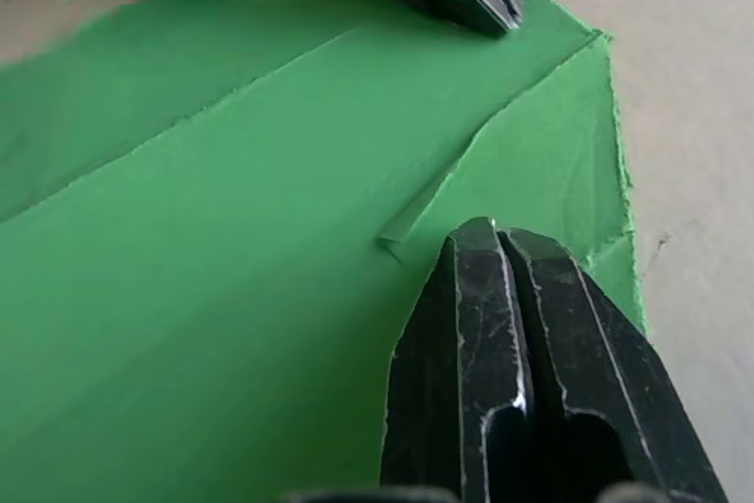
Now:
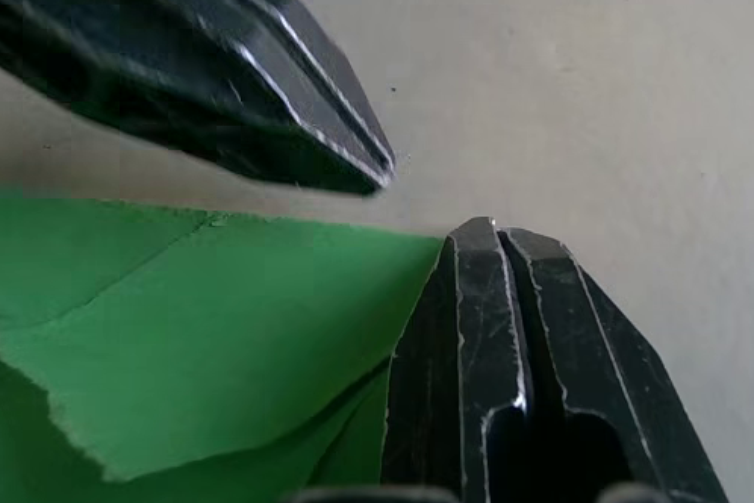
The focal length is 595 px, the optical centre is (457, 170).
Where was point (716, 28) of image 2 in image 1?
out of view
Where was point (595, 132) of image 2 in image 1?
out of view
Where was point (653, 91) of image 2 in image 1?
out of view
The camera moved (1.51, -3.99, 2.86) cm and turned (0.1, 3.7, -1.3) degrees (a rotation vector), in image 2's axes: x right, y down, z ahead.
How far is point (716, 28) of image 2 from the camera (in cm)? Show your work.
Same point in image 1: out of view, so can't triangulate
Depth by eye ≈ 14.4 cm
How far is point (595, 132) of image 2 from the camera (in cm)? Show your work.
Same point in image 1: out of view, so can't triangulate
Depth by eye ≈ 12.3 cm
